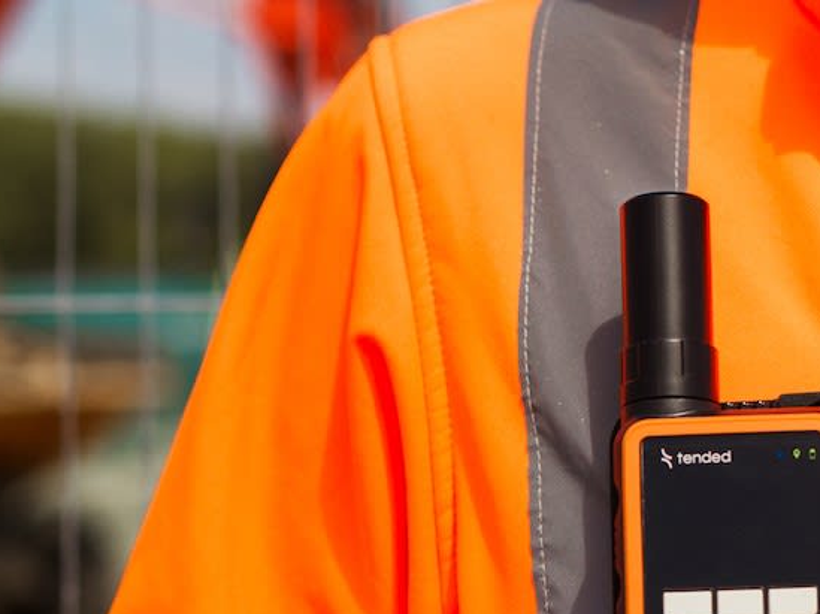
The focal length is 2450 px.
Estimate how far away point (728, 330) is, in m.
0.774
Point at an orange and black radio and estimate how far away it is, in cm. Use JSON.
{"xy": [735, 534], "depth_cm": 75.9}
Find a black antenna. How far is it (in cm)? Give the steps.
Position in the image: (665, 308)
Edge pixels: (665, 191), (668, 413)
Apparent span = √((668 - 665)² + (413 - 191)²) = 222 px
True span ≈ 6.8 cm
Depth = focal length × true span / apparent span = 2450 × 6.8 / 222 = 75.0 cm
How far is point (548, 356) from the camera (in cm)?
77.7
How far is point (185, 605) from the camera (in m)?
0.820
